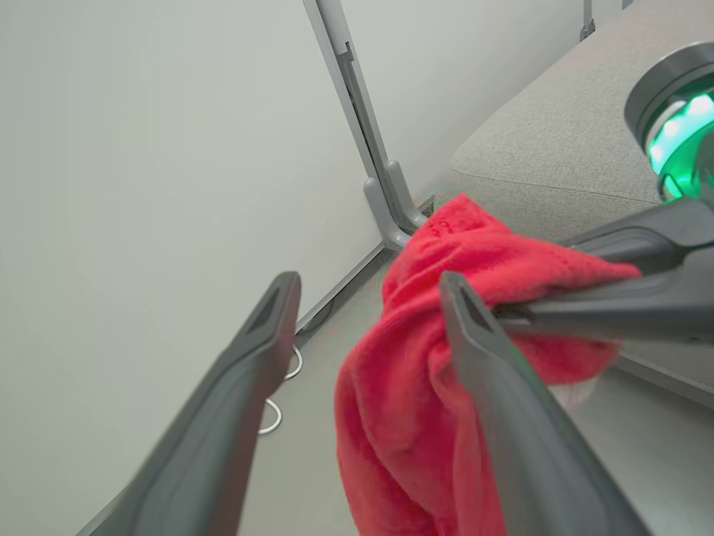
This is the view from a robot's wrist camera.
From the camera's point of view, which is nearer: the cloth at (411,402) or point (358,205)? Format: JSON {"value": "cloth at (411,402)"}
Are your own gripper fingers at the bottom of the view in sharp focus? No, they look slightly blurred.
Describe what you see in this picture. A crumpled red cloth is held by a grey gripper with a green light at right, while another pair of grey fingers reaches in from the bottom, with a pale wall, a grey floor and a grey fabric-covered surface behind.
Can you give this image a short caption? Two robot grippers meet around a soft red cloth.
